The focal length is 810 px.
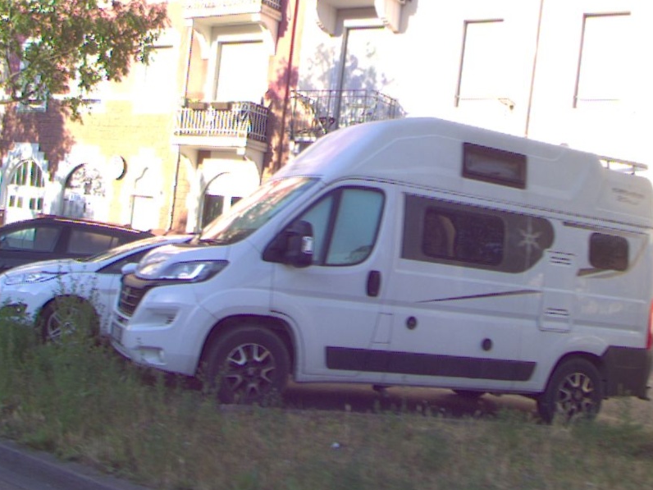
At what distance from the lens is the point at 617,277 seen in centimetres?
817

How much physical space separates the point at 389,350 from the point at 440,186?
1506 millimetres

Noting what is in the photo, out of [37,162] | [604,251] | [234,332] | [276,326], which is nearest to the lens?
[234,332]

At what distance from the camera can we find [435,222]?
7.32 metres

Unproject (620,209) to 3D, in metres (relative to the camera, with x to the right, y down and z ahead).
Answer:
(3.03, -0.35, 8.29)

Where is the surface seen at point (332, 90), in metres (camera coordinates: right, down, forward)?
(0.16, -3.63, 19.92)

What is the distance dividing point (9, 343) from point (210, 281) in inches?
63.0

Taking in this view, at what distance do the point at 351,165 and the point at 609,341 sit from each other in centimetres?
327

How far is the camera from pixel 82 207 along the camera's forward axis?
2519 cm

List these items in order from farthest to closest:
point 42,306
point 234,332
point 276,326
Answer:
point 42,306 → point 276,326 → point 234,332

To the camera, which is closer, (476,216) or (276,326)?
(276,326)

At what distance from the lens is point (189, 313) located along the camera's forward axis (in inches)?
257

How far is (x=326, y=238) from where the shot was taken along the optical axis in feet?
22.6

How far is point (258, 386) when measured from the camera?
672cm

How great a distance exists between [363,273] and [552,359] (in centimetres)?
221

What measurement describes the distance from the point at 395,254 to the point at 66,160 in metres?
20.4

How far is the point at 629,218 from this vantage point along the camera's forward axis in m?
8.33

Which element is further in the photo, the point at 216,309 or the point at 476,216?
the point at 476,216

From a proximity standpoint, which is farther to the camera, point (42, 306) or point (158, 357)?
point (42, 306)

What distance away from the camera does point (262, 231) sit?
6777 millimetres

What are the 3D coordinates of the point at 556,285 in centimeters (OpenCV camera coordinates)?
(226, 38, 789)

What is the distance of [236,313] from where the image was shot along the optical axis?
6596mm

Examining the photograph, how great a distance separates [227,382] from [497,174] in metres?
3.21
